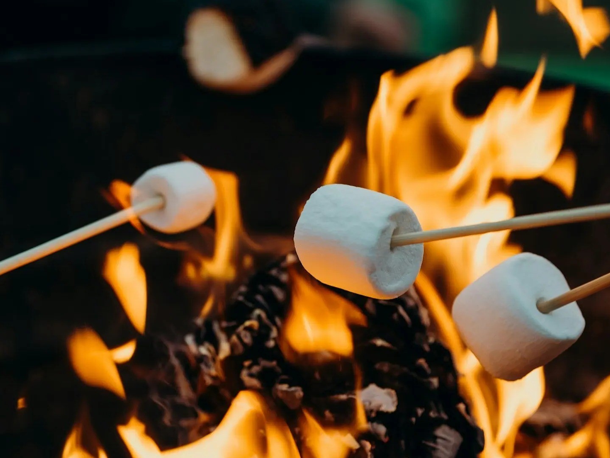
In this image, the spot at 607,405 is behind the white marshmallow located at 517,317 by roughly 7.6 cm.
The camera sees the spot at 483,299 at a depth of 24.8 cm.
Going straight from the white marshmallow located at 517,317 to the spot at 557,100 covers 10.7 cm.
